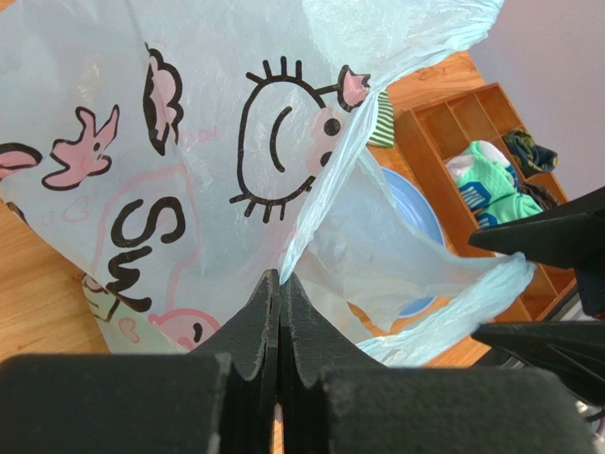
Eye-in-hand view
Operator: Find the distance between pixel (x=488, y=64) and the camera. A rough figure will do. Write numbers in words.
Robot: Thirty-three inches
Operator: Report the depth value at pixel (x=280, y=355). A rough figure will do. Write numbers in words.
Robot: Three inches
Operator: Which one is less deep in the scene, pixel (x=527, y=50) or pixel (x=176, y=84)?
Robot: Pixel (x=176, y=84)
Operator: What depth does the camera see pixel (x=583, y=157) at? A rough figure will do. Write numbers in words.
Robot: Thirty inches
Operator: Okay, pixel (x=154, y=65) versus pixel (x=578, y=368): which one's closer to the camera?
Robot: Pixel (x=154, y=65)
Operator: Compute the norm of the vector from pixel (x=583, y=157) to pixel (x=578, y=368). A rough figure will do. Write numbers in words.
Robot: Twenty-six inches
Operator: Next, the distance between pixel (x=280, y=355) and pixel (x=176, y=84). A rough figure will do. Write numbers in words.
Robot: Five inches
